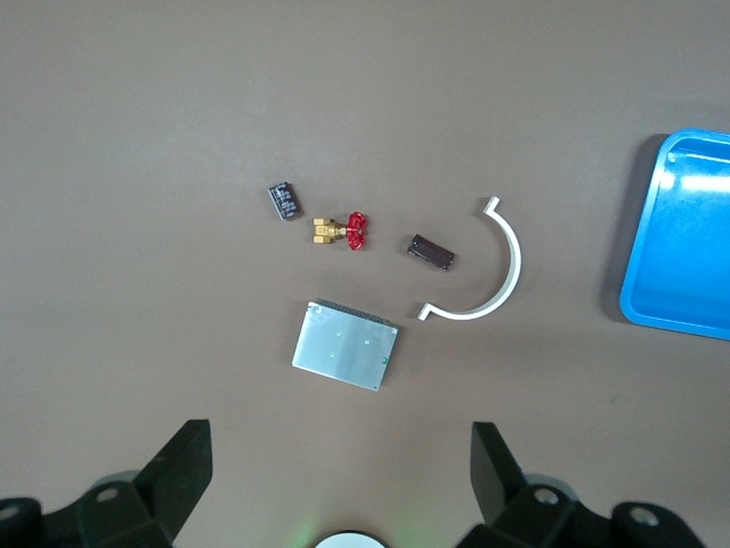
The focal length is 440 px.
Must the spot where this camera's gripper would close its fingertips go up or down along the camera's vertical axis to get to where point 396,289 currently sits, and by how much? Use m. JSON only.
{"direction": "up", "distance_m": 0.047}

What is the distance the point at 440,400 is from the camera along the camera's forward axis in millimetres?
670

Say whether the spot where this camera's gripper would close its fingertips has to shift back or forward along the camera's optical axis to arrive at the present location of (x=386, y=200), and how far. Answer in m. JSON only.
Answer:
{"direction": "forward", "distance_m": 0.463}

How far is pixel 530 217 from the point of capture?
0.622 m

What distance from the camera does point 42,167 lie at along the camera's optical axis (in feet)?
2.109

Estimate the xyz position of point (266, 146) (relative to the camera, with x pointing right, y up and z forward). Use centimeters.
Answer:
(-14.5, 18.7, 62.4)

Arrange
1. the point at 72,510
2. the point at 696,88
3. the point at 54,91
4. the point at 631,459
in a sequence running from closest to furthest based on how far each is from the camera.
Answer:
the point at 72,510 → the point at 696,88 → the point at 54,91 → the point at 631,459

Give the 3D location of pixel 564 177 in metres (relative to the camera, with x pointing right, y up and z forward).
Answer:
(0.271, 0.141, 0.611)

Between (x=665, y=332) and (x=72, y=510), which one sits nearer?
(x=72, y=510)

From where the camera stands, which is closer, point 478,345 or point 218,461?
point 478,345

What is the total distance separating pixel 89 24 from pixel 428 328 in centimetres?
63.9

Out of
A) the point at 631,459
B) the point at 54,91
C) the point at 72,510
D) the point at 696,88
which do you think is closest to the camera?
the point at 72,510

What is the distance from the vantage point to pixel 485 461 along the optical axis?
0.427 feet

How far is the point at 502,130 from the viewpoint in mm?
605

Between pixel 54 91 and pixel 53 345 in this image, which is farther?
pixel 53 345

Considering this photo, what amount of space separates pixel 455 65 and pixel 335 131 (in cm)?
18.5

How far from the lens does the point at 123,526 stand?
0.302ft

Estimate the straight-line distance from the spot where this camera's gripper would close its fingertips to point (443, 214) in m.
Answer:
0.501

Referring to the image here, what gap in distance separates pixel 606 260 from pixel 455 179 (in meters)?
0.244

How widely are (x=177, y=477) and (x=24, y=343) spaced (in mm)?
744

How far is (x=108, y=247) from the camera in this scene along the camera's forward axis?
2.156 ft

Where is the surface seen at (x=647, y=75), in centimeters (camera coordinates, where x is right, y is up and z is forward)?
(37.2, 27.1, 58.5)

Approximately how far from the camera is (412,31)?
590mm

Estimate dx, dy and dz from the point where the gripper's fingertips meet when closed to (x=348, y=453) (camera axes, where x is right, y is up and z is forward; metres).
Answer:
(-0.021, -0.212, 0.527)

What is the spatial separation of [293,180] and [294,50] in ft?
0.574

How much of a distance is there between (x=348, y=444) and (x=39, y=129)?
65.3 centimetres

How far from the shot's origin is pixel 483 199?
24.45 inches
